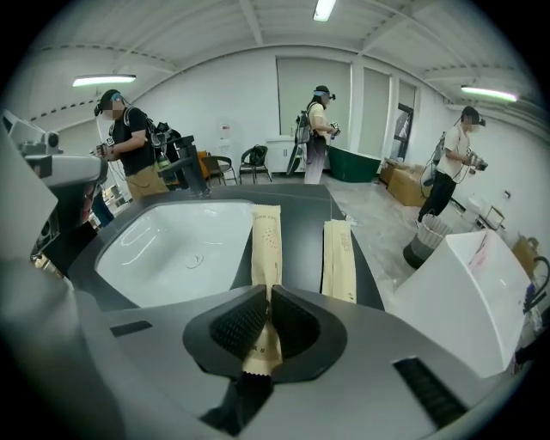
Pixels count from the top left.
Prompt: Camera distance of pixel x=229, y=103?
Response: 80.8 in from the camera.

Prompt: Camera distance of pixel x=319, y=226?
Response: 9.4 in from the camera.

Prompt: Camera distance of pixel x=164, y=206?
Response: 14.7 in from the camera.

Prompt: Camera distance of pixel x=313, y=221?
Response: 9.9 in from the camera.

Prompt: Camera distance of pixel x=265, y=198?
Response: 13.5 in from the camera.

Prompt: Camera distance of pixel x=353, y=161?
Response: 79.7 in from the camera.

